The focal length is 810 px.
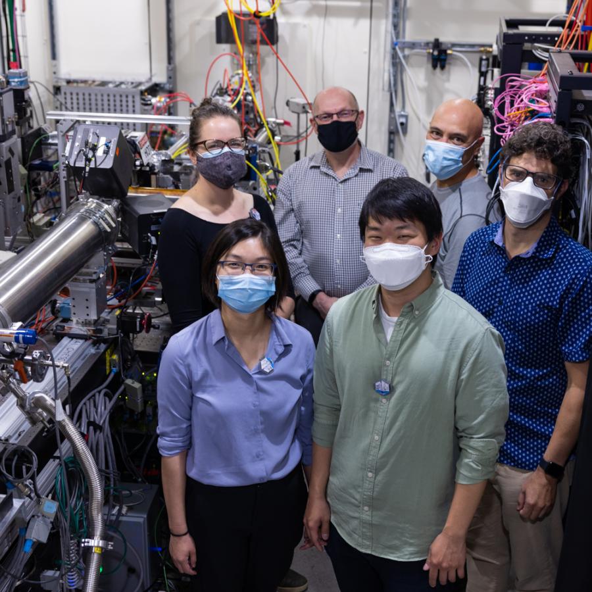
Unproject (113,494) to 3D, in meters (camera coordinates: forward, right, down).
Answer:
(2.47, -0.56, 0.61)

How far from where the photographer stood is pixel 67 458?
7.38 ft

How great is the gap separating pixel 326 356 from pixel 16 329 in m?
0.66

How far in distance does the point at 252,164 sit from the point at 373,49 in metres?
2.01

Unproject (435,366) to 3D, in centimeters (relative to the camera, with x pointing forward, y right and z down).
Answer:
(157, 27, 14)

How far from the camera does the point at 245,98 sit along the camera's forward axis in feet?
15.7

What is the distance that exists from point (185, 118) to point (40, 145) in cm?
112

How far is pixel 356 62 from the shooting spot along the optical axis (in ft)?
17.0

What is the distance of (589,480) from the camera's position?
170 cm

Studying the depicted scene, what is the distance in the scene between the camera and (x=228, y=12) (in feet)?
16.1

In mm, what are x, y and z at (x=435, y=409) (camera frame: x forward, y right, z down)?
(1593, 275, 224)

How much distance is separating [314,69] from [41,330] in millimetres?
3174

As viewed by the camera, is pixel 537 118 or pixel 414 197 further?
pixel 537 118

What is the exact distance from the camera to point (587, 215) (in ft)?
6.37

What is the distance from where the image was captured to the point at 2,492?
1963 millimetres

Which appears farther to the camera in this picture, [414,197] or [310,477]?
[310,477]

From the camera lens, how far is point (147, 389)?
2.59 meters

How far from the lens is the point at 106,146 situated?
2543mm

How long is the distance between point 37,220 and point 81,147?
152cm

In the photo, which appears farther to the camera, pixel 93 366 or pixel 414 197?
pixel 93 366

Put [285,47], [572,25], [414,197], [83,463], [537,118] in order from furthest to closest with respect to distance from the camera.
[285,47] → [572,25] → [537,118] → [83,463] → [414,197]

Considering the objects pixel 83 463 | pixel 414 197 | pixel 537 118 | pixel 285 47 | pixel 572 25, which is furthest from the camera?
pixel 285 47

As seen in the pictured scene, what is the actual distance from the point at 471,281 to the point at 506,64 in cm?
109
